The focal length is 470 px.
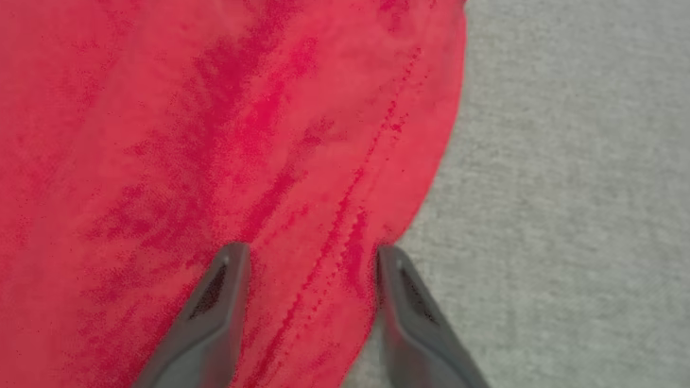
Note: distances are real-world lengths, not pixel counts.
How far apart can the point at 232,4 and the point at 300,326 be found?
0.084m

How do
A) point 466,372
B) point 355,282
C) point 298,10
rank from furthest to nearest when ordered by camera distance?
point 298,10
point 355,282
point 466,372

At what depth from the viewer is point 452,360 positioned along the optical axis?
0.075 m

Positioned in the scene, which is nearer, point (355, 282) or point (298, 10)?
point (355, 282)

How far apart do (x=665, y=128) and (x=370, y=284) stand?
10.3cm

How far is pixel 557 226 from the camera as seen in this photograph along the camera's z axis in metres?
0.111

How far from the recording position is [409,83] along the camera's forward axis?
127 millimetres

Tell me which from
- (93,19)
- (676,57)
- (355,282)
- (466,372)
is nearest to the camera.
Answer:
(466,372)

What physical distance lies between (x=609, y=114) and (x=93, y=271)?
0.456ft

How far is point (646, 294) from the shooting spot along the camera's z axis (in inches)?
4.13

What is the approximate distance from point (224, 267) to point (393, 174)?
0.150ft

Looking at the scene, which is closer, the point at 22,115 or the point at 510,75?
the point at 22,115

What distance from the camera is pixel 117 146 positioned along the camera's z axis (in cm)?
9.5

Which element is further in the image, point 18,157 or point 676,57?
point 676,57

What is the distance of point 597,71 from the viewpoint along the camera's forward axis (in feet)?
0.489

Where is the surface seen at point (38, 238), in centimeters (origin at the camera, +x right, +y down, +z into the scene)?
(-6.0, 0.8, 8.7)

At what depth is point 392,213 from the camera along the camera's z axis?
107 millimetres

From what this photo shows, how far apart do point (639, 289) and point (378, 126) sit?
0.070 meters

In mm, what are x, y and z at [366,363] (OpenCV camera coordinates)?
(4, 33, 88)

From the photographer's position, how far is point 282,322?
0.089 m

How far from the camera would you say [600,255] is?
0.109 m

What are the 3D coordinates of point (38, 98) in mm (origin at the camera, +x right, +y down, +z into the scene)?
(-72, -23, 105)

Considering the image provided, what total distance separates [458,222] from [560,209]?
0.026 m
